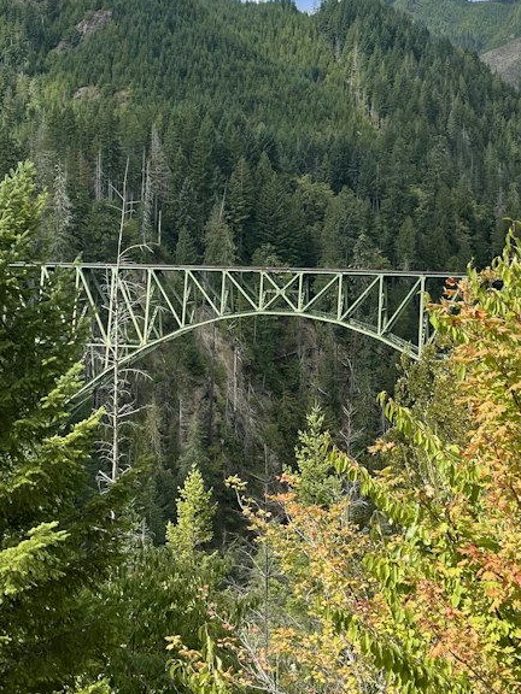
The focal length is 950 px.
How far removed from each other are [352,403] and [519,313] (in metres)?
73.6

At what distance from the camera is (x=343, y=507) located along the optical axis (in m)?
6.98

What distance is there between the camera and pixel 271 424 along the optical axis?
3050 inches

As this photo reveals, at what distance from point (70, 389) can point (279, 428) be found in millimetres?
67505

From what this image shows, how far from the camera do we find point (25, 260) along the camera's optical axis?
10.1m

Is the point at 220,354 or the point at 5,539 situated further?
the point at 220,354

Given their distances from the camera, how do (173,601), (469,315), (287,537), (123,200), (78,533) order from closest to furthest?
(469,315), (287,537), (78,533), (173,601), (123,200)

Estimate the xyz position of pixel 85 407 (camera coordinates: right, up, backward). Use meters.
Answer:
(-9.71, -3.22, -53.47)

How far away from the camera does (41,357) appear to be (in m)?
10.4

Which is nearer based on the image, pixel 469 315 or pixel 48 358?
pixel 469 315

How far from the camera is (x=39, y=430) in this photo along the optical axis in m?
9.61

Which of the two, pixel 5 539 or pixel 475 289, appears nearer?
pixel 475 289

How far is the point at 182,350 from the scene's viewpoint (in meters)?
78.3

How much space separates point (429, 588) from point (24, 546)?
5.32 meters

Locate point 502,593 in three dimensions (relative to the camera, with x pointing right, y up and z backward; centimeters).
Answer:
(84, -85, -347)

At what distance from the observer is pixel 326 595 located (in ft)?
20.8

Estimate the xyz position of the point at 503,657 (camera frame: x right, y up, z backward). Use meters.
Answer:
(0.93, -1.17, -3.82)

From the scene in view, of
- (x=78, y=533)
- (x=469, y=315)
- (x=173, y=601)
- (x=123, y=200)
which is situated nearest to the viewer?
(x=469, y=315)

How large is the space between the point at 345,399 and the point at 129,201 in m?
23.9

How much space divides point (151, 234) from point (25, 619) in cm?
7096

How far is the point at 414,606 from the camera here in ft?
13.4

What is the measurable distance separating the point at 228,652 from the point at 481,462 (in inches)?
283

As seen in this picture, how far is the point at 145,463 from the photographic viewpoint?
1131 cm
